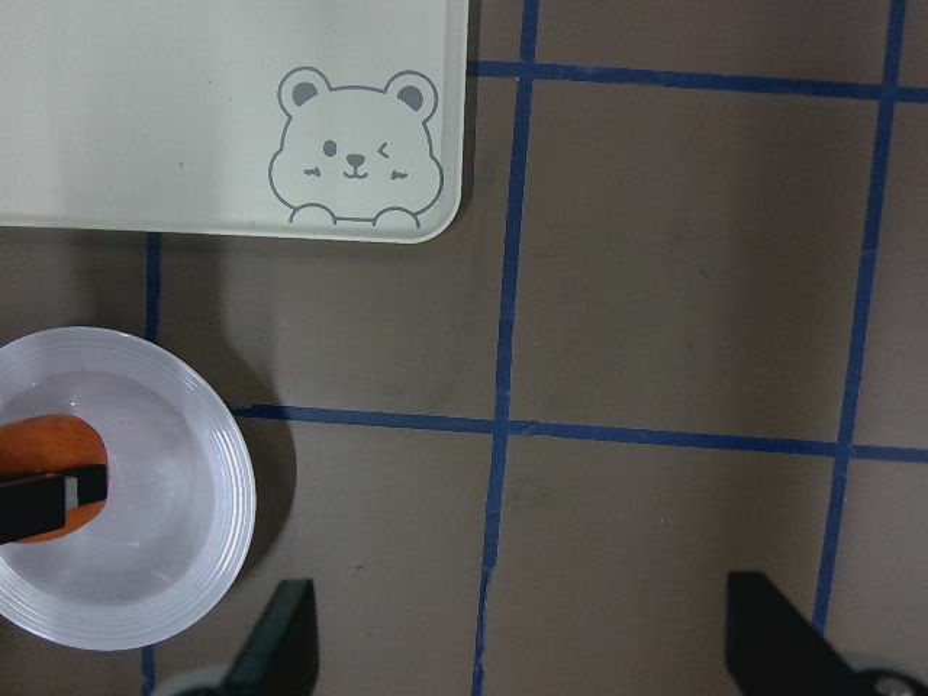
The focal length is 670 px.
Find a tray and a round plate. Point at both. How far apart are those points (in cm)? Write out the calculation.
Tray: pixel (210, 116), depth ≈ 44.4 cm
Round plate: pixel (139, 573), depth ≈ 47.0 cm
Offset across the image ≈ 31.5 cm
Depth offset = 47.0 − 44.4 = 2.6 cm
Total distance = √(offset across the image² + depth offset²) = √(31.5² + 2.6²) = 31.6 cm
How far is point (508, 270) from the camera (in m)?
0.454
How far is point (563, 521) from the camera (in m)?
0.475
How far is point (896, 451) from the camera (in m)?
0.464
